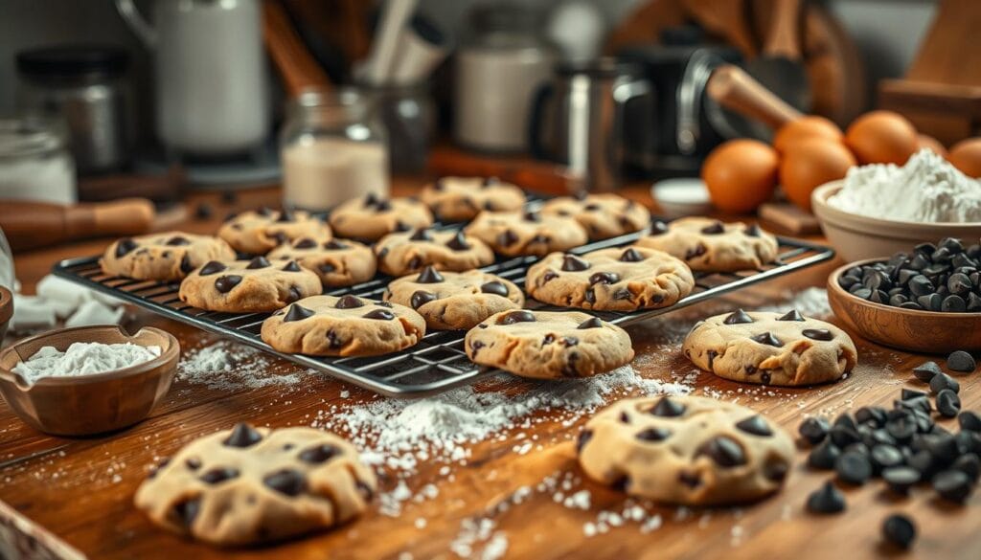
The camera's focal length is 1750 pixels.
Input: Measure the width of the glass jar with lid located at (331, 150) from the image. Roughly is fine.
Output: Approximately 80 millimeters.
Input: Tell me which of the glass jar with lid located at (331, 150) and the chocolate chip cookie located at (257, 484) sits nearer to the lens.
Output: The chocolate chip cookie.
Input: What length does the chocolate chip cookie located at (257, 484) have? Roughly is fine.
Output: Approximately 94 millimeters.
